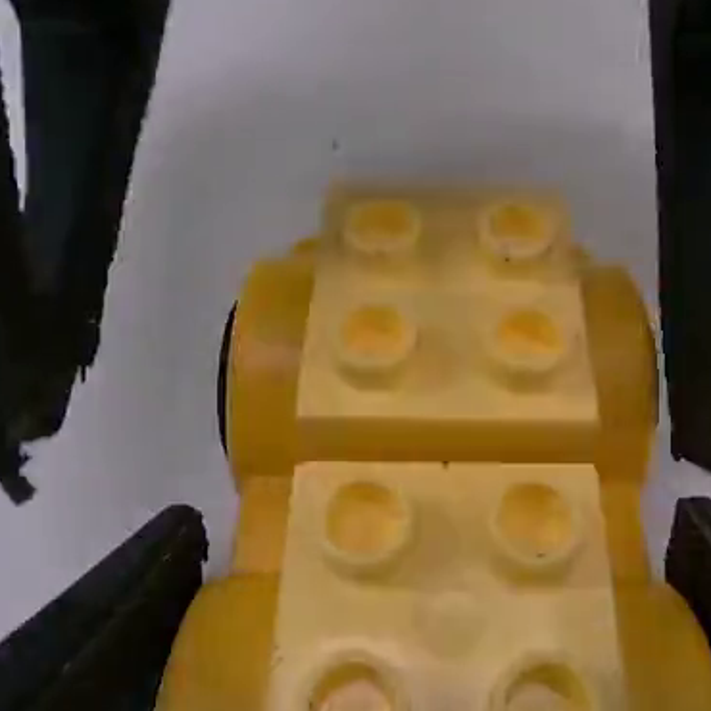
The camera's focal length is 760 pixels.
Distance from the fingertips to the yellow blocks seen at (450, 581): 26 mm.
